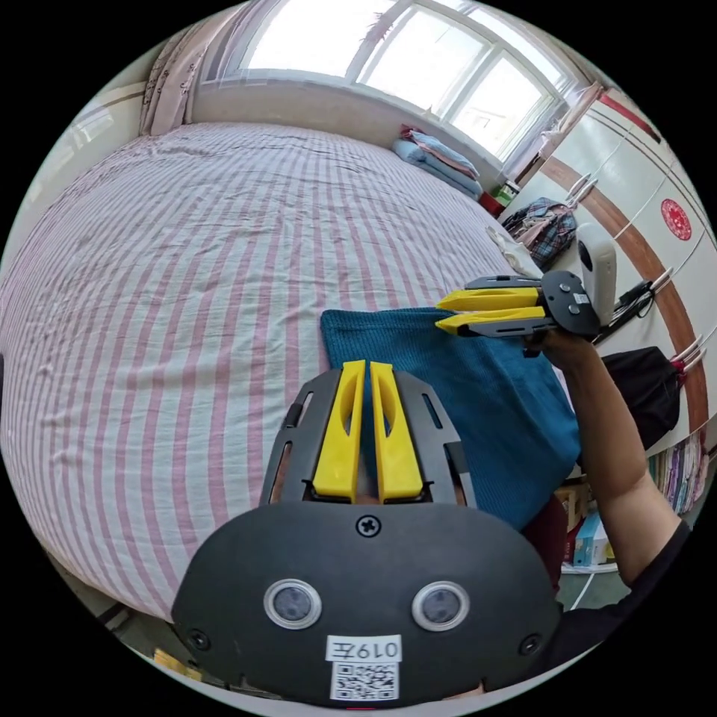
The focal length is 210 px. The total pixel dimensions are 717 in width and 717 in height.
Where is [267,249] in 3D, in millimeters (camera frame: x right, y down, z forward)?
(-183, -217, 350)

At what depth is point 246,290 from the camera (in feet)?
0.972

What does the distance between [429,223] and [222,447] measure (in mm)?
880

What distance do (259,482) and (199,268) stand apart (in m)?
0.351

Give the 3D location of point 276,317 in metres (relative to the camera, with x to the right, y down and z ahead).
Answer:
(-0.127, -0.067, 0.297)

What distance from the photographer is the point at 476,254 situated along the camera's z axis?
28.18 inches

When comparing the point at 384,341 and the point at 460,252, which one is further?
the point at 460,252

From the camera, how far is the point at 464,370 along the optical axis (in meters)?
0.365

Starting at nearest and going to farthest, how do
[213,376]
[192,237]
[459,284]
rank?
[213,376] → [192,237] → [459,284]

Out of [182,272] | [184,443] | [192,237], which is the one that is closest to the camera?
[184,443]

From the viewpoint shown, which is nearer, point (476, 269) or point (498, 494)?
point (498, 494)

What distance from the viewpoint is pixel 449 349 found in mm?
372

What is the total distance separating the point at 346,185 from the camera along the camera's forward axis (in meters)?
0.600

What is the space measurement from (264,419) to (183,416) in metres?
0.105

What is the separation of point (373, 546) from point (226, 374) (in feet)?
0.870

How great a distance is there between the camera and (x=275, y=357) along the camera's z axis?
272 mm

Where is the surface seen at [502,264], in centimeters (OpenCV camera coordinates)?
(67.4, -46.9, 80.9)

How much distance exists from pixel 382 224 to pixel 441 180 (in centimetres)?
136.8

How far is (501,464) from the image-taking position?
290 millimetres

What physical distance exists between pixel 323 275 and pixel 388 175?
94.9 cm

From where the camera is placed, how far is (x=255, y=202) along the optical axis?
406mm

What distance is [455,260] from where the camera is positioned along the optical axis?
23.50 inches

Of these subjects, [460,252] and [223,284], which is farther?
[460,252]
